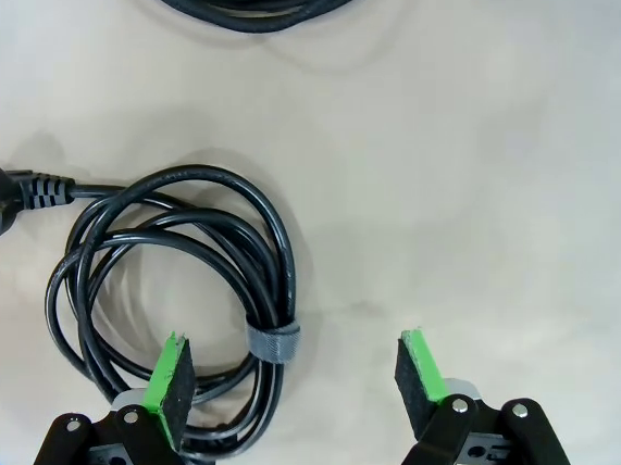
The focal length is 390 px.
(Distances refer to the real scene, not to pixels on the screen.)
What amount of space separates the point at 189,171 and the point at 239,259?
0.129 feet

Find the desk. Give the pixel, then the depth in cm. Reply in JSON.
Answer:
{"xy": [471, 192], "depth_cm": 15.5}

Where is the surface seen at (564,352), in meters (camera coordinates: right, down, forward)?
(0.136, 0.062, 0.172)

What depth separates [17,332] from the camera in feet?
0.58

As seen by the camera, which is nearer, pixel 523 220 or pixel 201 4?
pixel 201 4

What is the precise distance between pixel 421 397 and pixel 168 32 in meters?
0.17

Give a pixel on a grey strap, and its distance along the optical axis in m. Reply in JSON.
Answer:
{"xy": [276, 343], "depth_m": 0.146}

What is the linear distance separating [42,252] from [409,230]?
0.569 ft

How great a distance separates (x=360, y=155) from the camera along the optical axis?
6.03 inches

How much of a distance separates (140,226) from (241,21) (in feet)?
0.30

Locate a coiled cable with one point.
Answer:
(281, 274)

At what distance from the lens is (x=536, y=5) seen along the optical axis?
0.445ft

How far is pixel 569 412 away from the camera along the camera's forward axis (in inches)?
7.14

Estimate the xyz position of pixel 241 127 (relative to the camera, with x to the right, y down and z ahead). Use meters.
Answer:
(-0.027, -0.042, 0.151)

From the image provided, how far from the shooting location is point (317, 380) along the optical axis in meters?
0.18

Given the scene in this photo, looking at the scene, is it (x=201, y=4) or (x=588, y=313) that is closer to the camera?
(x=201, y=4)

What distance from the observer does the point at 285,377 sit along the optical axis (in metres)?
0.17

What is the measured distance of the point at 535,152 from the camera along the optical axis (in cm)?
15.1

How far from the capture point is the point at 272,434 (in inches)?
7.24
